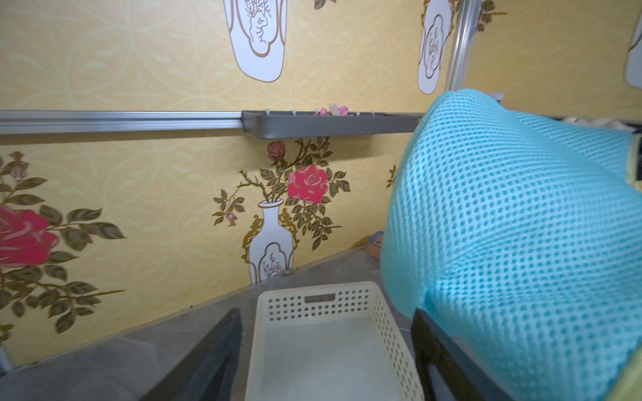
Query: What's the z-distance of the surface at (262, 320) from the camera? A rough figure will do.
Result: 46 centimeters
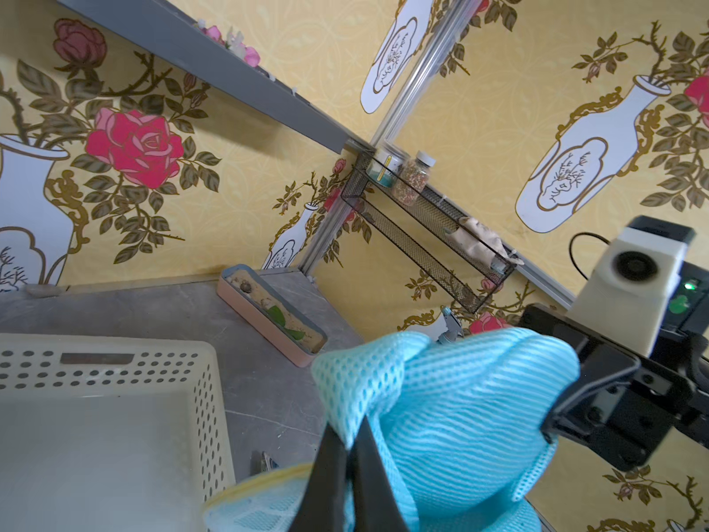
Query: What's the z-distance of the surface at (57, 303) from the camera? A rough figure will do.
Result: 42 centimeters
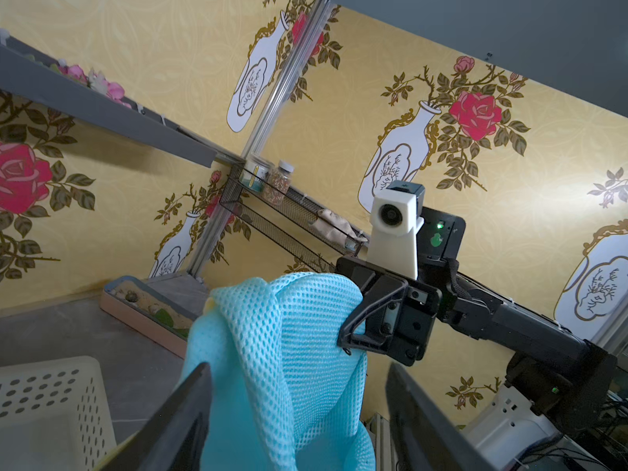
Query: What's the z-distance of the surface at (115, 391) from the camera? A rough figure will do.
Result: 43 centimeters
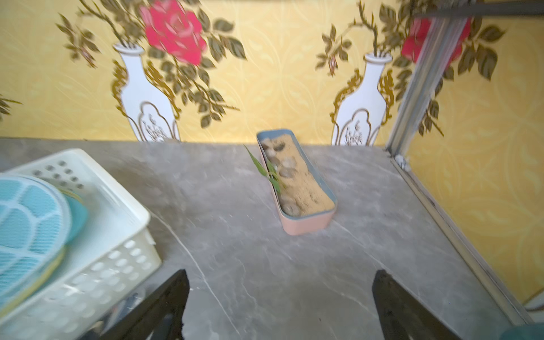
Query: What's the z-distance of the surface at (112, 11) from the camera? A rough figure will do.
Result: 39 centimeters
